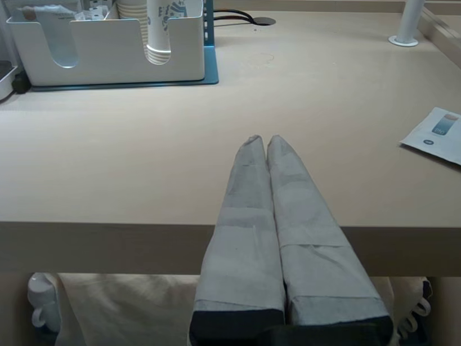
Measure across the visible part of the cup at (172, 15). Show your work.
Actual size ≈ 5.7 cm
Opposite edges: (147, 17), (186, 15)
Apparent size = √((186 − 147)² + (17 − 15)²) = 39 px
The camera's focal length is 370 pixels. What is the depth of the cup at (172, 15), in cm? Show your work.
Depth = focal length × actual size ÷ apparent size = 370 × 5.7 ÷ 39 = 54.1 cm
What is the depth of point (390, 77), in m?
0.627
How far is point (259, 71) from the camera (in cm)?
64.0
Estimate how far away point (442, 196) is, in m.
0.404
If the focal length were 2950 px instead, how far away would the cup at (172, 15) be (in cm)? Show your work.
Depth = focal length × actual size ÷ apparent size = 2950 × 5.7 ÷ 39 = 431.2 cm
